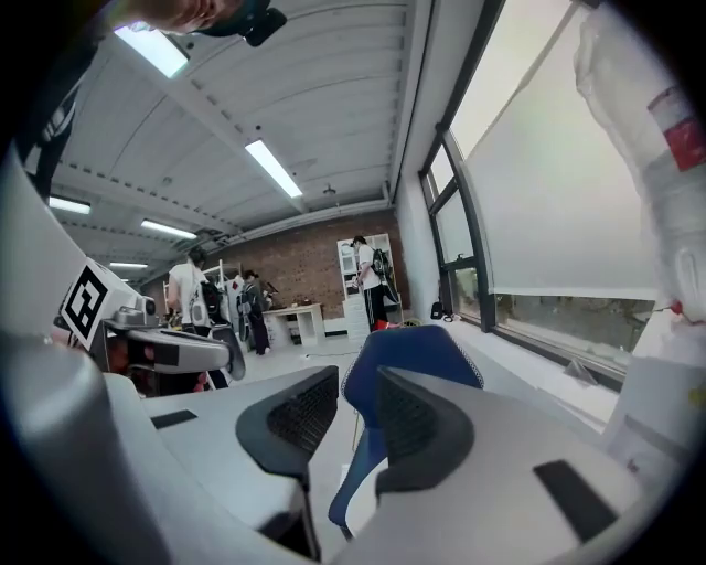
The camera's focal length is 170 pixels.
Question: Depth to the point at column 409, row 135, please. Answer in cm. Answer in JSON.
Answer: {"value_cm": 164}

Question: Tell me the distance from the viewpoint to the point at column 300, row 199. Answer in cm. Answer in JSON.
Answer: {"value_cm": 320}

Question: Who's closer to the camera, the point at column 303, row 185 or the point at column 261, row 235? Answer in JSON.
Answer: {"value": "point at column 303, row 185"}

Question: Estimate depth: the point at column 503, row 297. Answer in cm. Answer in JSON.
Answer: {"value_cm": 122}

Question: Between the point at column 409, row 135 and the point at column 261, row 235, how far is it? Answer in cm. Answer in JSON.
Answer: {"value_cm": 368}

